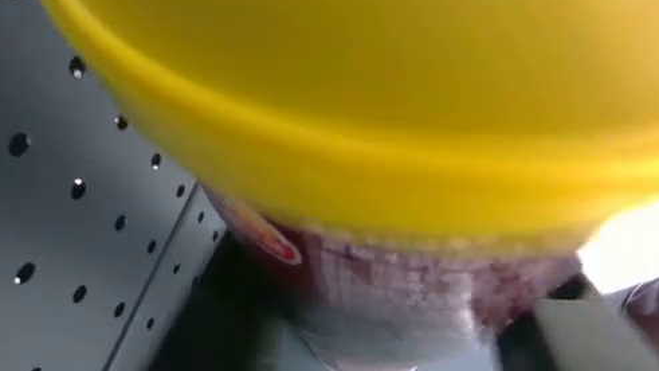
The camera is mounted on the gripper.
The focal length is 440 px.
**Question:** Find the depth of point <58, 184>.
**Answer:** Around 11.7 cm.

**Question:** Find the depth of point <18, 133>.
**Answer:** Around 10.2 cm.

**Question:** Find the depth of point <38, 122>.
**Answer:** Around 10.6 cm.

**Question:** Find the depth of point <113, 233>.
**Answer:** Around 14.4 cm.

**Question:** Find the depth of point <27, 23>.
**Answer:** Around 9.8 cm.

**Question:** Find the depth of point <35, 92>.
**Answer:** Around 10.4 cm.

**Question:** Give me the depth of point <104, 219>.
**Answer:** Around 13.8 cm.

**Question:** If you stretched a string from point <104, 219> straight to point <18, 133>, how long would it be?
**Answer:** Around 4.3 cm.

